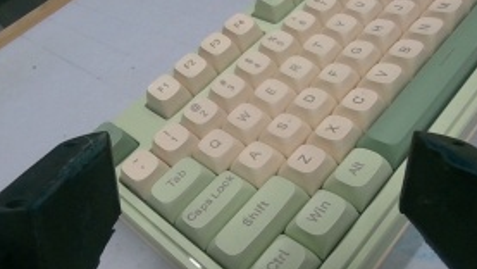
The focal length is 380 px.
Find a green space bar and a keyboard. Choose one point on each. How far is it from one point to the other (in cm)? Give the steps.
Green space bar: at (414, 109), depth ≈ 15.2 cm
Keyboard: at (364, 57), depth ≈ 17.4 cm
Gap in the image plane ≈ 3.1 cm
Depth gap = 17.4 - 15.2 = 2.2 cm
Straight-line distance = √(gap in the image plane² + depth gap²) = √(3.1² + 2.2²) = 3.8 cm
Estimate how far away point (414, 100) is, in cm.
15.5
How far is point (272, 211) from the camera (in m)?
0.137
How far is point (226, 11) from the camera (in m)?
0.292
